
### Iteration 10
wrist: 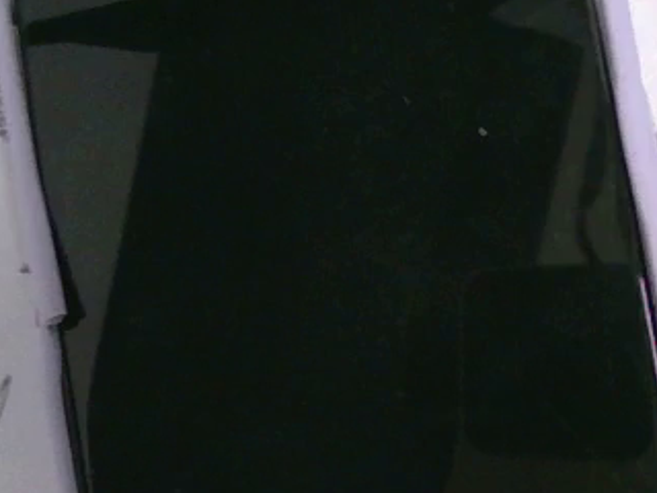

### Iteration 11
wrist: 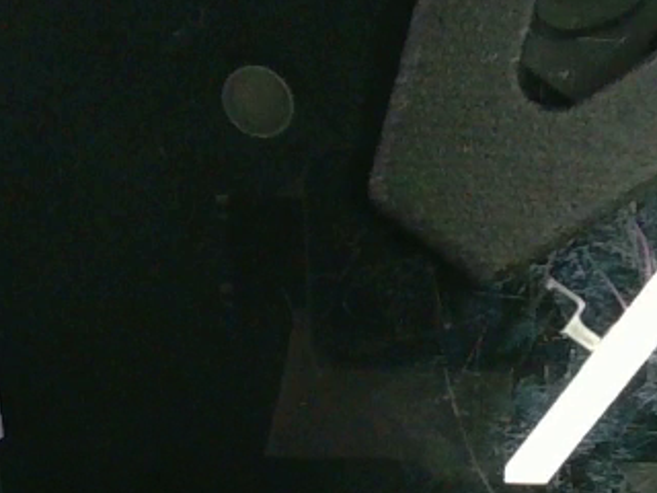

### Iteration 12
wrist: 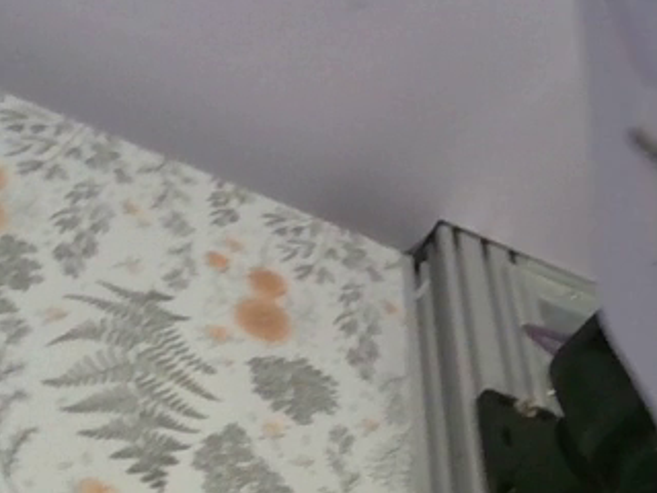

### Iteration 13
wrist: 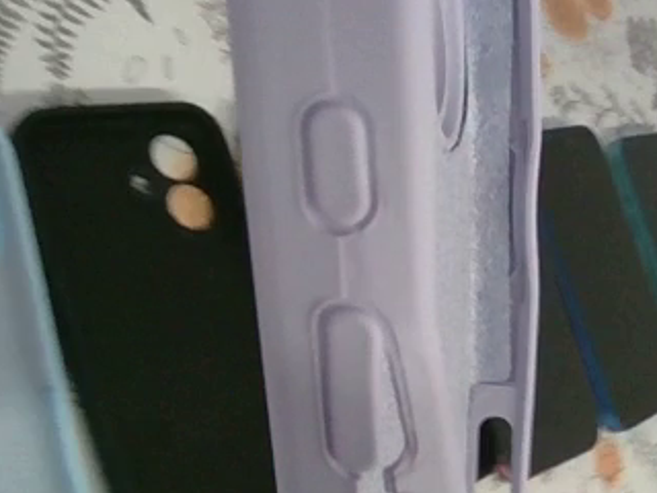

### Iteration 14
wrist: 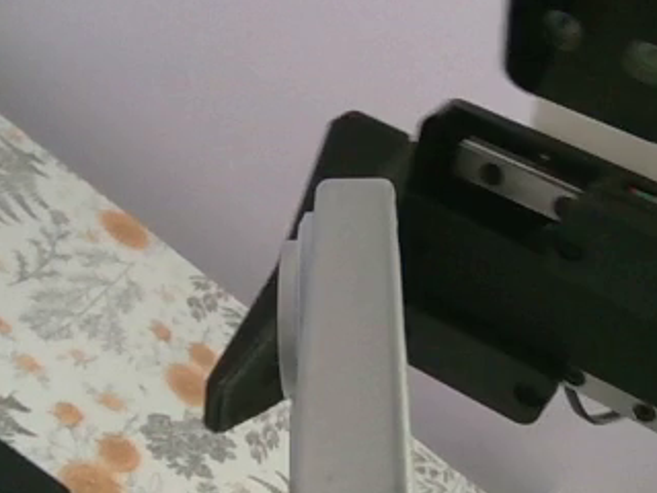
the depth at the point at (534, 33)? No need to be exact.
183 mm

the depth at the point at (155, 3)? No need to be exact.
782 mm

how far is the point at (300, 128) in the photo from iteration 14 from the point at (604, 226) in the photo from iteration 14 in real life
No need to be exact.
608 mm

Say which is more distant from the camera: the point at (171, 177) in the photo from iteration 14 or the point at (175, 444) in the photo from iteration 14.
The point at (171, 177) in the photo from iteration 14

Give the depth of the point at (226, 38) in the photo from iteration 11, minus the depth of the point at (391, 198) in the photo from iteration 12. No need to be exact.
-710 mm

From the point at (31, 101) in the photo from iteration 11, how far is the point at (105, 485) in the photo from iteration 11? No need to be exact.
36 mm

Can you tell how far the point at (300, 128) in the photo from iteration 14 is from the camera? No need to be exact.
791 mm

